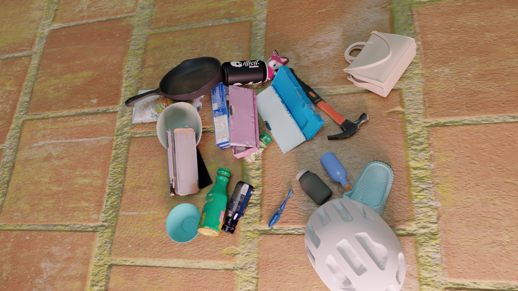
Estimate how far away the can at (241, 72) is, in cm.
124.3
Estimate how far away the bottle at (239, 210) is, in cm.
112.9
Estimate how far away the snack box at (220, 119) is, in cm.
125.0
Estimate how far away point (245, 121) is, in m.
1.13
